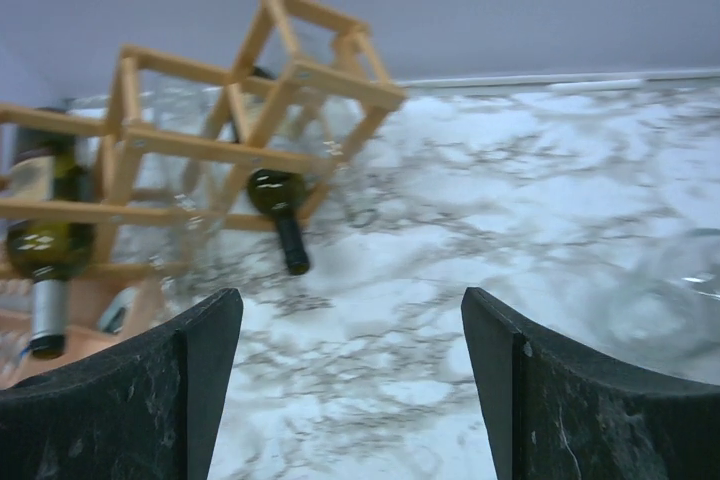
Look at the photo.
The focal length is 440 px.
Q1. how far ahead of the gripper tips is the bottle at (49, 245) along its axis
Give it in metres. No need to be exact. Return JSON.
A1. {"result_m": 0.18}

Q2. From fingertips to the wine rack at (308, 80), what's the distance in metres? No need to be exact. Return JSON.
A2. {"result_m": 0.28}

Q3. Check whether the bottle at (49, 245) lies right of the TCP. Return JSON.
A3. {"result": false}

